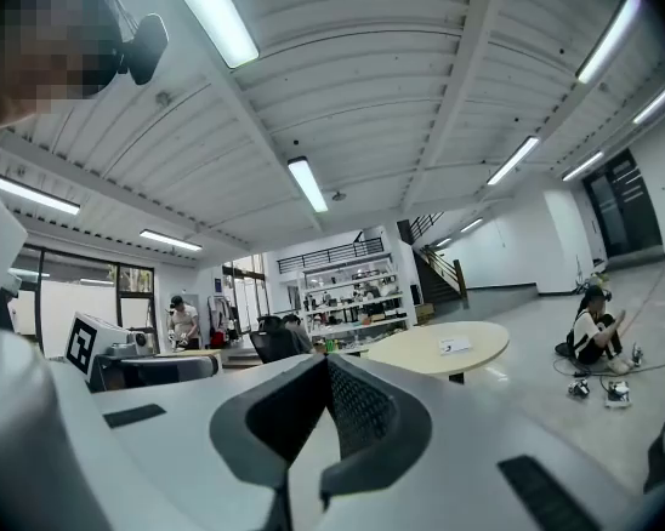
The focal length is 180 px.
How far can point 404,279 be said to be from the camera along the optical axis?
3.627 meters

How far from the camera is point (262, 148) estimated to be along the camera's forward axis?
1552 mm

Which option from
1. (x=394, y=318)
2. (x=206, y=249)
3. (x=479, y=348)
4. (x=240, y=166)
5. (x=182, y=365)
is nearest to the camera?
(x=182, y=365)

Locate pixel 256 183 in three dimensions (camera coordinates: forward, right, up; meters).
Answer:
(2.314, -1.050, 1.144)

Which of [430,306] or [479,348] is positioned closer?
[479,348]

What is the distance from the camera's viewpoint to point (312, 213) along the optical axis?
3190mm

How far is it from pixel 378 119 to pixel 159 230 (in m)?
3.997

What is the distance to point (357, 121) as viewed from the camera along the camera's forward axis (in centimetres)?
163.9

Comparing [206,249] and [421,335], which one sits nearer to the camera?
[421,335]

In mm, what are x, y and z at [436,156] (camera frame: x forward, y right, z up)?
(2044, 1378, 1437)

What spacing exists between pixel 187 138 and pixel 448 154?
3.377m

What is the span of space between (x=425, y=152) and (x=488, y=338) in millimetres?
2399

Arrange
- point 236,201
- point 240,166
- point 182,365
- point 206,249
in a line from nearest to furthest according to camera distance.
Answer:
1. point 182,365
2. point 240,166
3. point 236,201
4. point 206,249

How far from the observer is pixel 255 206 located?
2870 millimetres

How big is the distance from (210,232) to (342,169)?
8.965ft

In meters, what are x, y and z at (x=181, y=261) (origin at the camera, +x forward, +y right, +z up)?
(4.011, -3.984, 0.120)

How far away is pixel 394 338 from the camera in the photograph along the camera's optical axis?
4.934 ft

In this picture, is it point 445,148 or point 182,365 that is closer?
point 182,365

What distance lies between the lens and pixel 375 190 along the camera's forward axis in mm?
3170

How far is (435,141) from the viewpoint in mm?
1832

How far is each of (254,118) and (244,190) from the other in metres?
1.300

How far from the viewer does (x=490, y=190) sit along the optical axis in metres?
3.185

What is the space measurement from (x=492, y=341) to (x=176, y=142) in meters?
3.015
